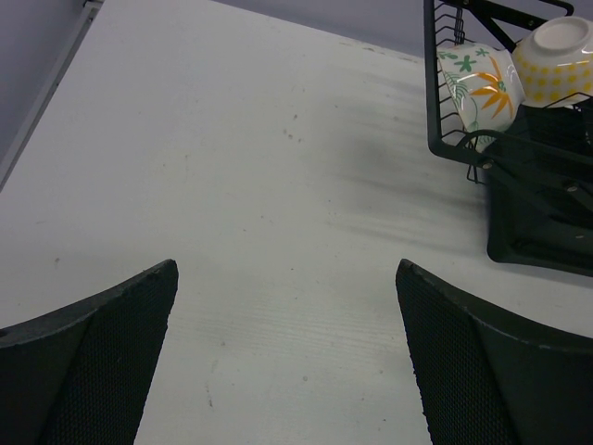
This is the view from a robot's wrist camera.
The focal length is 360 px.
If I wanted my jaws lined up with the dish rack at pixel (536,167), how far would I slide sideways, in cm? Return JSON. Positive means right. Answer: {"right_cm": 23.1}
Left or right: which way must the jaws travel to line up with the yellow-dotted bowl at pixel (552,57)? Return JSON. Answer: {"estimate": "right"}
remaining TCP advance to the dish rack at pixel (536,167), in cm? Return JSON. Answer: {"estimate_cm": 18.5}
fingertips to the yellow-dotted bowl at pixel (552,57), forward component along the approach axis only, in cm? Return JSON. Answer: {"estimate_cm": 32.9}
